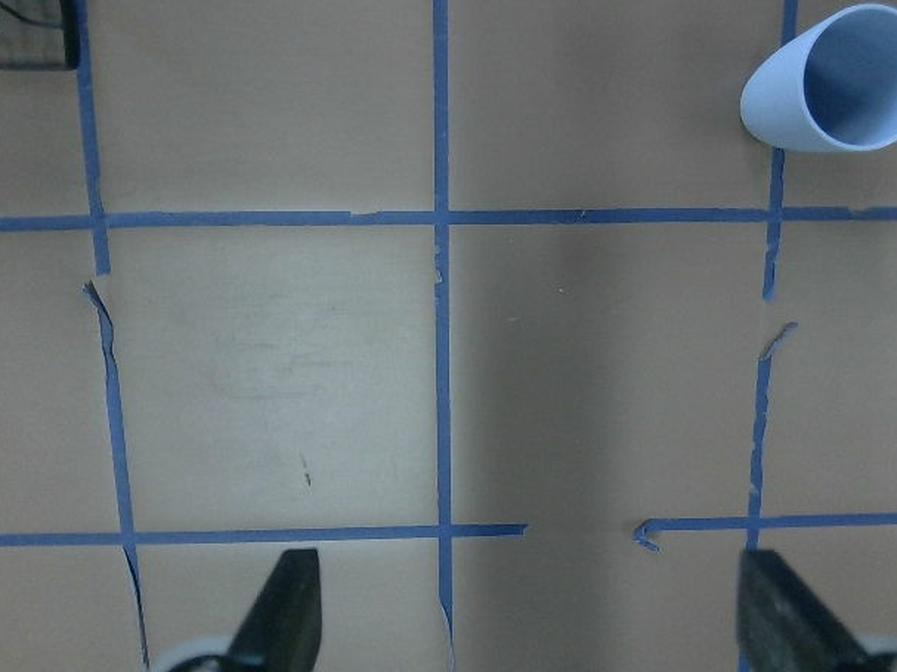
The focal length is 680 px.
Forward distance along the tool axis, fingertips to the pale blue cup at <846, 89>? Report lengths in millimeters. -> 309
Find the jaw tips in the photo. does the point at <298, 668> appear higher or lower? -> lower
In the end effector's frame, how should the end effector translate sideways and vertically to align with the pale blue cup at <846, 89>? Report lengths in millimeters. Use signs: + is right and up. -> 235, 178
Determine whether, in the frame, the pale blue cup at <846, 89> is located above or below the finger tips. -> above
